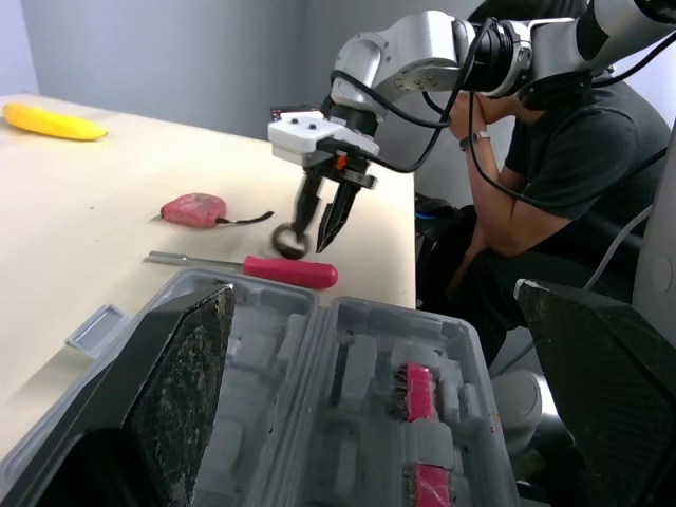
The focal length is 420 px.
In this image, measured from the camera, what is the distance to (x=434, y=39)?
0.32 meters

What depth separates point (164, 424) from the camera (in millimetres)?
62

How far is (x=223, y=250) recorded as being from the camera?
0.41m

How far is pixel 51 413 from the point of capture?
0.714 ft

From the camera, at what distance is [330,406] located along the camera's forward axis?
0.833ft

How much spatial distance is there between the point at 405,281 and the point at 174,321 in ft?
1.18

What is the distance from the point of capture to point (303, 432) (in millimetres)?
228

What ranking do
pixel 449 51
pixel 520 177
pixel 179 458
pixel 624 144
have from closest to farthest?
1. pixel 179 458
2. pixel 449 51
3. pixel 624 144
4. pixel 520 177

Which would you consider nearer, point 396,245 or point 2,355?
point 2,355

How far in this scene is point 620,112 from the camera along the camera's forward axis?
692 mm

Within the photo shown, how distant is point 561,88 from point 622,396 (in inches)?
14.38

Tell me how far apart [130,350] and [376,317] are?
27.7 centimetres

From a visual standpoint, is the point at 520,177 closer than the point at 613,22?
No

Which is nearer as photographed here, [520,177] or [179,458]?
[179,458]

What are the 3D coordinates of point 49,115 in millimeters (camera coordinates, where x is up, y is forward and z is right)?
(205, 587, -420)

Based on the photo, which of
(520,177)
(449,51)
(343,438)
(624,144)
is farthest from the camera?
(520,177)

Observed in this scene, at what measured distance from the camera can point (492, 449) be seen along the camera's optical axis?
234 mm

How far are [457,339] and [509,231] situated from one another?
1.863 ft

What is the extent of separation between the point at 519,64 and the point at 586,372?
352 mm

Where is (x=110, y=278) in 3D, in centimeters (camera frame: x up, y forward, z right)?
(-1.8, 35.1, -19.7)

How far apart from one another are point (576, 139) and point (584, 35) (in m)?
0.46

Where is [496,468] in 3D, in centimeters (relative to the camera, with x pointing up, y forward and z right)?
(-11.5, 22.5, 8.5)

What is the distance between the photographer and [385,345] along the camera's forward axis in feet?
1.03
